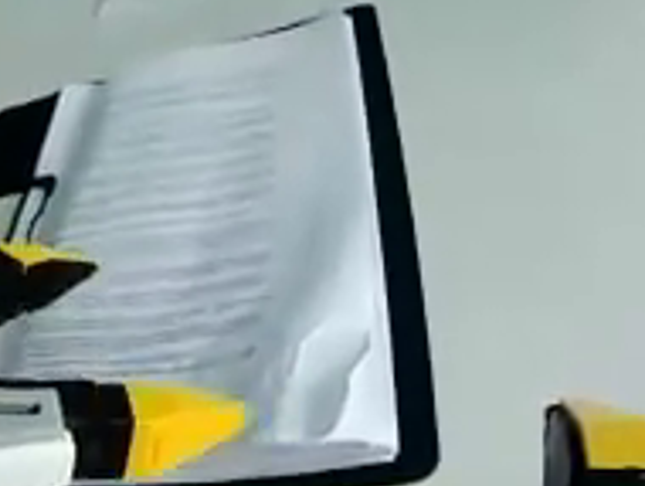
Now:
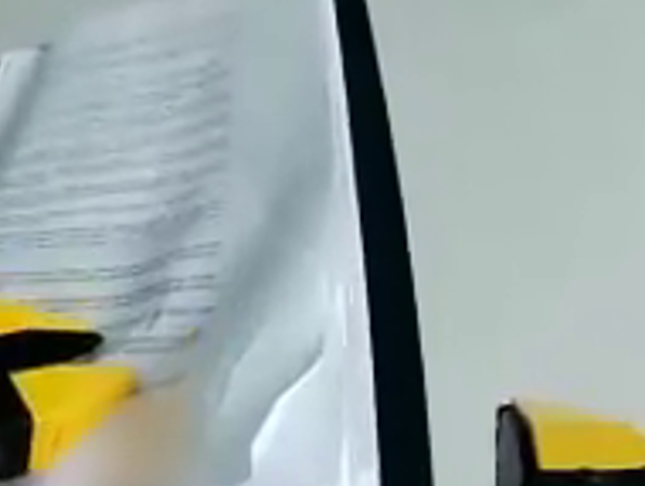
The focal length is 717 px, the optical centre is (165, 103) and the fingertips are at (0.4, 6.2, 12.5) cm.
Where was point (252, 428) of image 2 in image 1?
[301, 394]
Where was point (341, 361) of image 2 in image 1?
[370, 344]
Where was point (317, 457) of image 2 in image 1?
[351, 415]
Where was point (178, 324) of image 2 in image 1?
[233, 313]
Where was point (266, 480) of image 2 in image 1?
[309, 434]
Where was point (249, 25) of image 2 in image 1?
[285, 73]
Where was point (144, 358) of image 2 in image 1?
[204, 339]
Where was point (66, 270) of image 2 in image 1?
[134, 271]
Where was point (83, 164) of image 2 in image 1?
[144, 187]
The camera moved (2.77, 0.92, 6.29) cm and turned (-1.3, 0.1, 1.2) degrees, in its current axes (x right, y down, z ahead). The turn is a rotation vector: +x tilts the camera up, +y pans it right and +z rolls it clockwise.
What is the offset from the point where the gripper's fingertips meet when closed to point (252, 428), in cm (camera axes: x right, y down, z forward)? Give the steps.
Same point in image 1: (301, 394)
Lens distortion: significant, but it mostly cancels in the depth
With the camera's turn undone = (301, 394) rotated by (1.3, -0.1, -1.2) degrees = (304, 372)
Disparity in y = 372 - 428 = -56 px
Pixels from centre = 372 - 103 = 269 px
Depth = (focal length · move down - pixels from centre · move ahead) / disparity = (717 · 0.92 - 269 · 6.29) / (-56) = (659.64 - 1692.01) / (-56) = -1032.37 / (-56) = 18.4 cm
Right of the camera ≈ 2.4 cm
Down from the camera ≈ 9.0 cm
From the fingertips = (right, down, depth) - fingertips = (2.4, 9.0, 18.4) - (0.4, 6.2, 12.5) = (2.0, 2.8, 5.9) cm
Would closing now pinch that exact spot? no
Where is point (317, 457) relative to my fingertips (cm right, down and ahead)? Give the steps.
Same point in image 1: (351, 415)
Lens distortion: significant, but it mostly cancels in the depth
With the camera's turn undone = (351, 415) rotated by (1.3, -0.1, -1.2) degrees = (354, 392)
Disparity in y = 392 - 457 = -65 px
Pixels from centre = 392 - 103 = 289 px
Depth = (focal length · move down - pixels from centre · move ahead) / disparity = (717 · 0.92 - 289 · 6.29) / (-65) = (659.64 - 1817.81) / (-65) = -1158.17 / (-65) = 17.8 cm
Right of the camera ≈ 4.2 cm
Down from the camera ≈ 9.8 cm
From the fingertips = (right, down, depth) - fingertips = (4.2, 9.8, 17.8) - (0.4, 6.2, 12.5) = (3.8, 3.6, 5.3) cm
Would closing now pinch that exact spot? no
